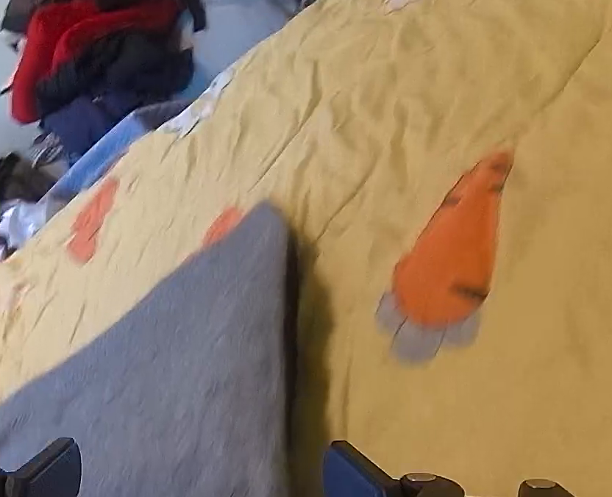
How far is the spot at column 401, row 465 from me, looking through this camera? Answer in a sentence.
Answer:
Its depth is about 6.8 in.
What's the distance to the spot at column 284, row 379 from the camera position? Tell me briefly.
Answer:
Around 8.7 in.
Camera distance of the spot at column 544, row 408? Tell me briefly.
Answer:
6.0 in, roughly.
